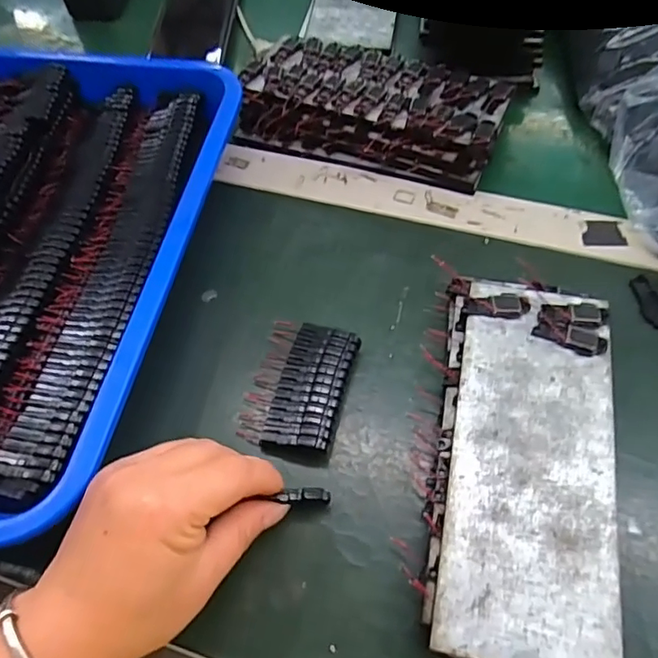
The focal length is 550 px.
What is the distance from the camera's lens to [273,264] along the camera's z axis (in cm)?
38.7

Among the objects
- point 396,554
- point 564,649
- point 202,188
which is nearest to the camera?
point 564,649

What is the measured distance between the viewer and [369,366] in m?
0.34

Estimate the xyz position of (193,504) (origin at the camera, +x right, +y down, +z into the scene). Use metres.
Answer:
(-0.056, 0.073, 0.229)

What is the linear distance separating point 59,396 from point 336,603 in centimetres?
18.4

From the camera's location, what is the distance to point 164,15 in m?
0.56

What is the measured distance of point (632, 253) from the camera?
37.1 centimetres

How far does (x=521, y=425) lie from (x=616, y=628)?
3.78 inches

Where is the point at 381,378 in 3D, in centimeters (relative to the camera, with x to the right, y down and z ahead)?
(3.2, 3.0, 33.5)

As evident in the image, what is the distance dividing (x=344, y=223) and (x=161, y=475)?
23.3 centimetres

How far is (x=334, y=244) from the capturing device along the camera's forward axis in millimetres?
395

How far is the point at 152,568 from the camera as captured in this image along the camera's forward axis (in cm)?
22.0

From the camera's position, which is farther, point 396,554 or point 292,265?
point 292,265

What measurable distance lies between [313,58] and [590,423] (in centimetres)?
34.4

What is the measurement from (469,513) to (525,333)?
10.9 centimetres

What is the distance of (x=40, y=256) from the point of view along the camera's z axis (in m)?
0.35

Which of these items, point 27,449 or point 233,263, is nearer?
point 27,449

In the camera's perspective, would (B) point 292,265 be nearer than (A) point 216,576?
No

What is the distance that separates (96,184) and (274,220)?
0.13 m

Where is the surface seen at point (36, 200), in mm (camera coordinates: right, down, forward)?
(-210, -93, 396)

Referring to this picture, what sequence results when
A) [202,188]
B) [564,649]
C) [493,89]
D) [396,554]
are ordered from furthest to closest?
[493,89] → [202,188] → [396,554] → [564,649]

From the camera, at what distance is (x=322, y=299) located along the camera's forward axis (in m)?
0.37

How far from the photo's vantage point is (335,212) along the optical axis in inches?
16.02
